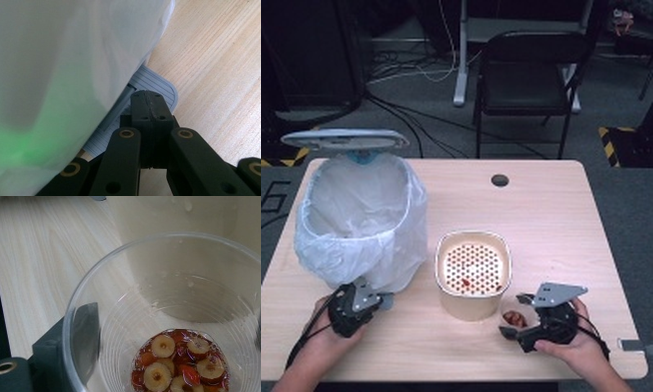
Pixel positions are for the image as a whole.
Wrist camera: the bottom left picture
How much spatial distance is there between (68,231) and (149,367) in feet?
0.71

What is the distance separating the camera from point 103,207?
0.937ft

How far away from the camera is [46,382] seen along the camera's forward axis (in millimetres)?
71

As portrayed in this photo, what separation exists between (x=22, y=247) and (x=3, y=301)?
0.249 ft

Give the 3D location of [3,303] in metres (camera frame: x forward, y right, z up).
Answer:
(0.211, -0.115, -0.009)

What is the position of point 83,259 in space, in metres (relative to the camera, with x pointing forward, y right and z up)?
(0.230, -0.048, 0.035)

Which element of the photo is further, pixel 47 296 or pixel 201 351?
pixel 47 296

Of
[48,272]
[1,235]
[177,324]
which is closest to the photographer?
[177,324]

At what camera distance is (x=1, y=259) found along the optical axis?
0.828 feet

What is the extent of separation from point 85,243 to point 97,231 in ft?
0.07

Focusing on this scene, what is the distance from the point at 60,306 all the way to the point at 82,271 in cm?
4.3

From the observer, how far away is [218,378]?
0.291 ft

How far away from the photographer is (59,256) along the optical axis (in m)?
0.24

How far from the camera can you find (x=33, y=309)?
0.657ft

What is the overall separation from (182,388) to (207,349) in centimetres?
2.7

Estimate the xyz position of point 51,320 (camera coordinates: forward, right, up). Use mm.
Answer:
(189, -65, -22)

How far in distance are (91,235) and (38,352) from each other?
0.20 metres

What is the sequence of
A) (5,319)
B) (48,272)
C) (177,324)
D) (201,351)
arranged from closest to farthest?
(201,351), (177,324), (5,319), (48,272)

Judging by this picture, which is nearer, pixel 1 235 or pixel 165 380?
pixel 165 380

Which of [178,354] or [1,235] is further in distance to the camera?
[1,235]

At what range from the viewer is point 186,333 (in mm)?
107

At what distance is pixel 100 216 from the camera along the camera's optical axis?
0.27 meters

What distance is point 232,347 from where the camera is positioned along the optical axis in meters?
0.12
